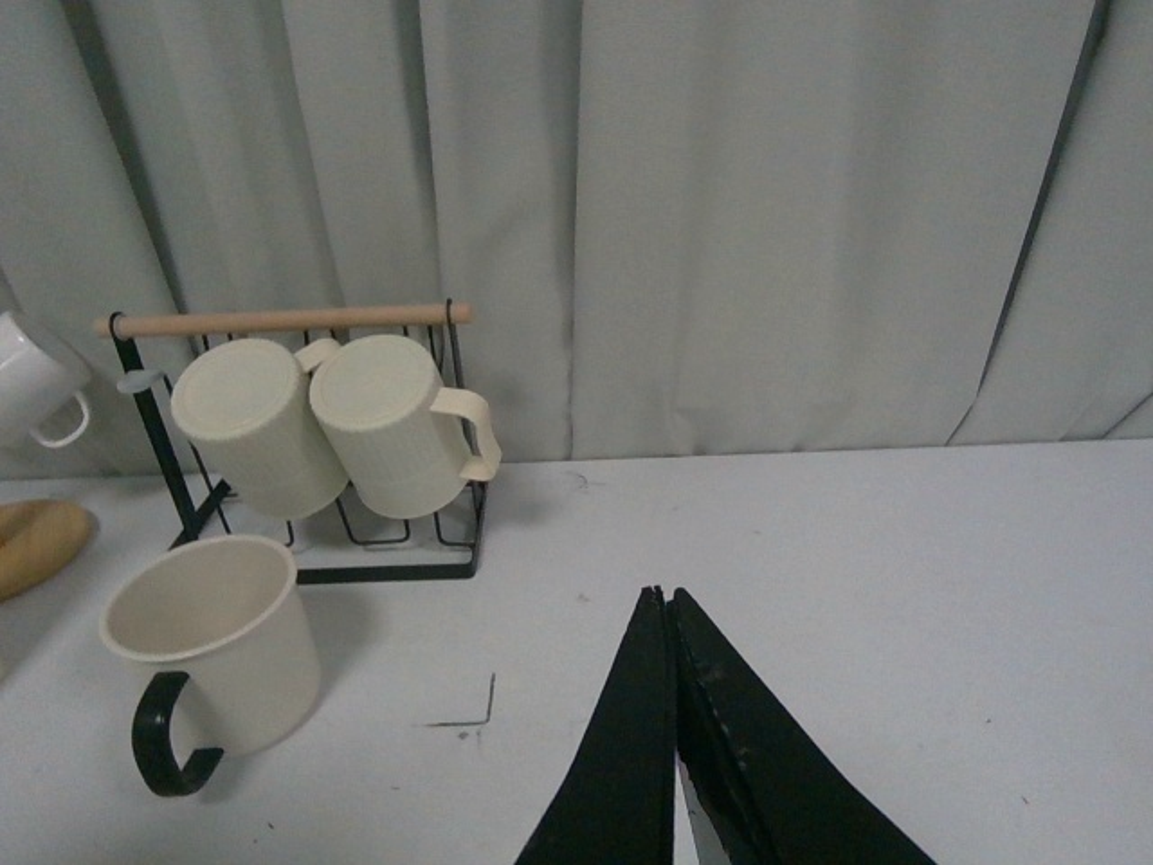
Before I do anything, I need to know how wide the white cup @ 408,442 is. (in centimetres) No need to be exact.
approximately 7 cm
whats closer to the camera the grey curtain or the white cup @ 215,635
the white cup
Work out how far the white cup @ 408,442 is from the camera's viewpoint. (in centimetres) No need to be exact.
approximately 42 cm
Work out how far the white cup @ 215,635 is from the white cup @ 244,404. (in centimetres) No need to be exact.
approximately 14 cm
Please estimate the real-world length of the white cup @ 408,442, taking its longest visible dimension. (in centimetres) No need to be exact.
approximately 12 cm
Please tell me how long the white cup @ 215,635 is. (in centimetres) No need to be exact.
approximately 12 cm
